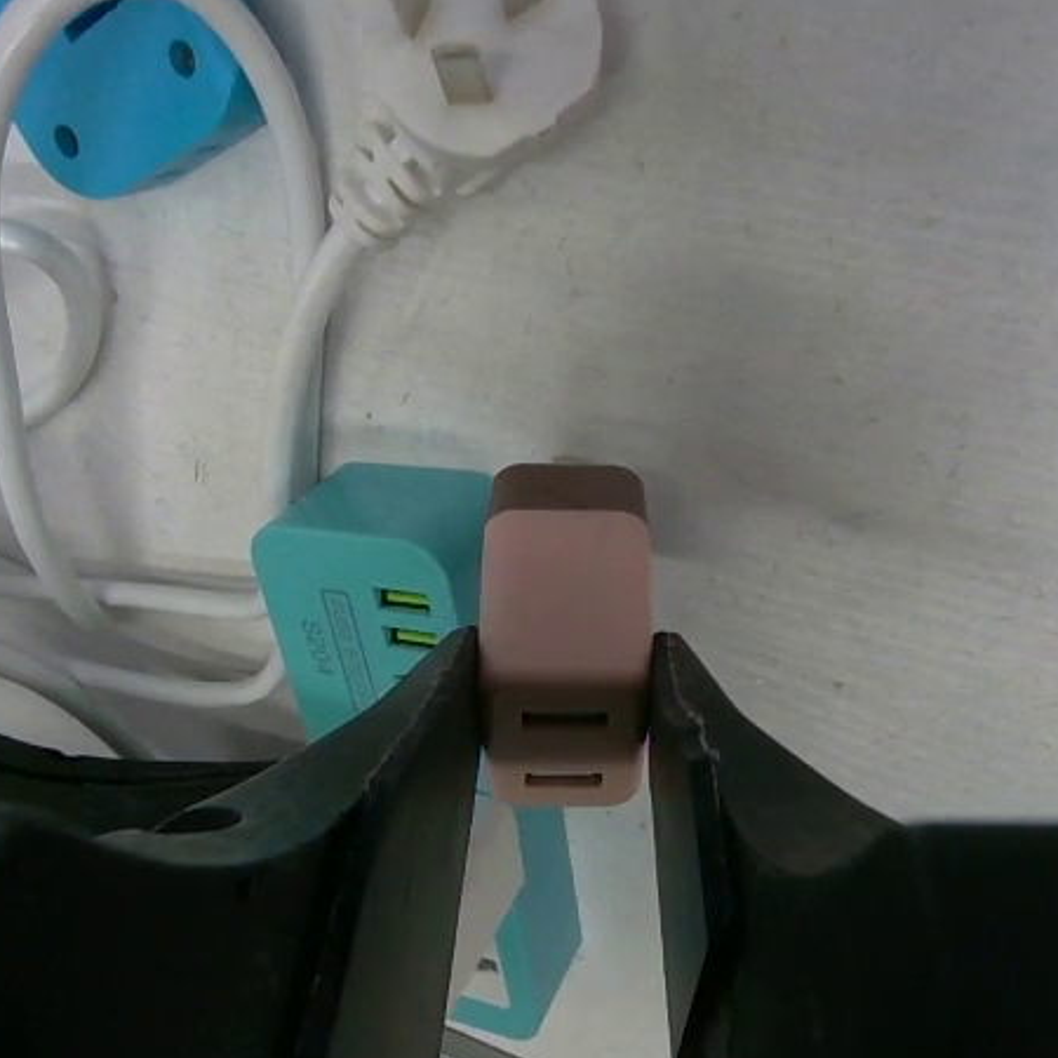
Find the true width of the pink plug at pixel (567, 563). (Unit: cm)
2.5 cm

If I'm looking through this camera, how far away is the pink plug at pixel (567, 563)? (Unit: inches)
5.5 in

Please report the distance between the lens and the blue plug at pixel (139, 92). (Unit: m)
0.168 m

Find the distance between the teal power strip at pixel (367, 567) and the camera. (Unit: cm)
18.6 cm

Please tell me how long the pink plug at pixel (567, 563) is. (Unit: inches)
2.2 in

